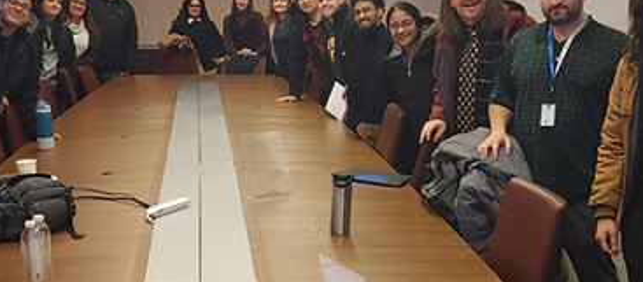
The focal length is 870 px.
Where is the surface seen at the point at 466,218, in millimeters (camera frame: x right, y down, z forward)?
(495, 262, 2942)

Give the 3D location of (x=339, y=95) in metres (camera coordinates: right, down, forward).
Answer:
(0.09, -0.23, 4.41)

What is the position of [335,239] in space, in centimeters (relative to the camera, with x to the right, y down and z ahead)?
(4, 28, 247)

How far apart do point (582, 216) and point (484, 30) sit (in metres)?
0.97

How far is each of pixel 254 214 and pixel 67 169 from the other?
1.00 m

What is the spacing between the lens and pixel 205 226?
258cm

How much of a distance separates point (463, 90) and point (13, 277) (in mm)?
2117

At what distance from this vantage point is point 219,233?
99.0 inches

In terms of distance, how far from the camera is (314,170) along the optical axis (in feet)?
10.9

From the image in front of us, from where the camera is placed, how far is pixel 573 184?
9.84 ft

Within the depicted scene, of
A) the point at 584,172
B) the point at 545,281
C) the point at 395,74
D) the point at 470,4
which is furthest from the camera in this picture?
the point at 395,74

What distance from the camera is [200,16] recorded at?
8.42 meters

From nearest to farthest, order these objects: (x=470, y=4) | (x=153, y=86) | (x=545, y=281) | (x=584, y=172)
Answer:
1. (x=545, y=281)
2. (x=584, y=172)
3. (x=470, y=4)
4. (x=153, y=86)

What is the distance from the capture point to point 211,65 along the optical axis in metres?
8.42

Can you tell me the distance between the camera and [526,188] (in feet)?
8.07

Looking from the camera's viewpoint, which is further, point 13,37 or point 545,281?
point 13,37

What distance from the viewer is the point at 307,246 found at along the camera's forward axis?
7.86 ft

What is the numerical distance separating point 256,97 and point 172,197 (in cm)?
275

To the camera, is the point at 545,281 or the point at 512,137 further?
the point at 512,137

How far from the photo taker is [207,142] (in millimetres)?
3953

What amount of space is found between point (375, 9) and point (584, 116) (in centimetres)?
181

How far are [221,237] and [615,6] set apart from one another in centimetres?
376

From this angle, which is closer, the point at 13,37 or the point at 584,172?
the point at 584,172
